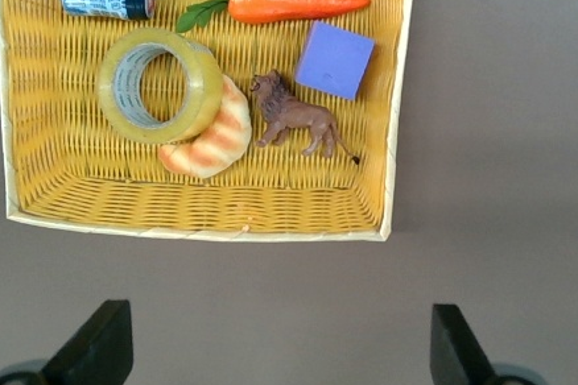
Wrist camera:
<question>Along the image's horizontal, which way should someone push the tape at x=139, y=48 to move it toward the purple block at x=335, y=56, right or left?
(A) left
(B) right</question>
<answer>B</answer>
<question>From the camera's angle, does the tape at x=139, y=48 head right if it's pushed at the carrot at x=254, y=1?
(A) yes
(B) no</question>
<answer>A</answer>
